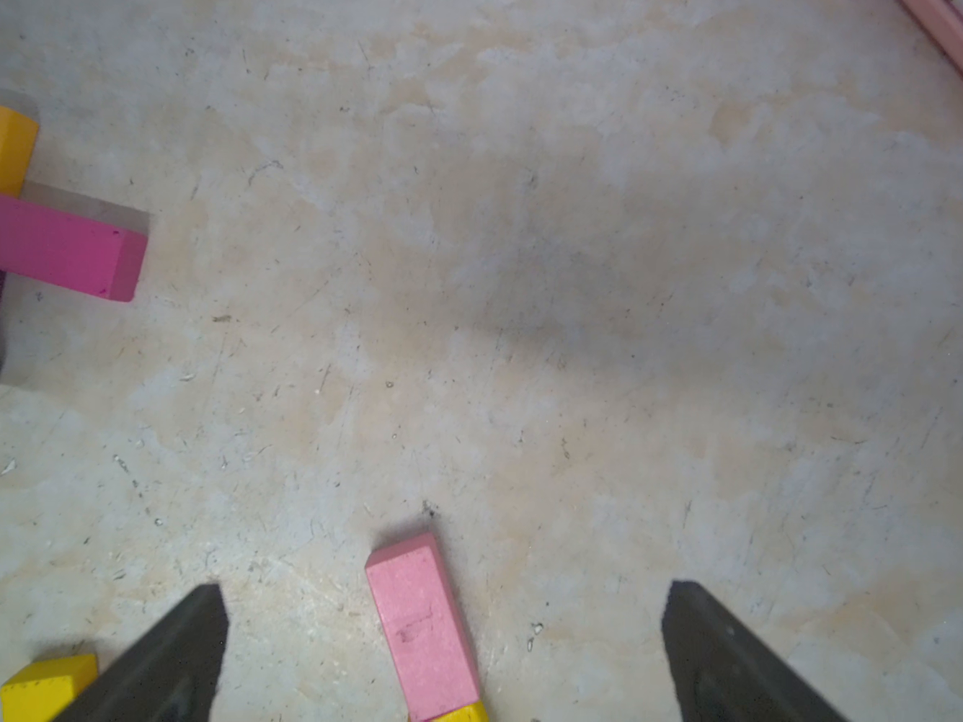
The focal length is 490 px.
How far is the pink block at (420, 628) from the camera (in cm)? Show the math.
Physical size ≈ 3.0 cm
Opposite edges: (386, 639), (461, 616)
Apparent size = √((461 − 386)² + (639 − 616)²) = 78 px
Distance from the camera = focal length × physical size ÷ apparent size = 490 × 3.0 ÷ 78 = 18.8 cm
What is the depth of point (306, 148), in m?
0.210
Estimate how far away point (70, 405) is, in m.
0.208
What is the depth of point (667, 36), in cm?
21.0
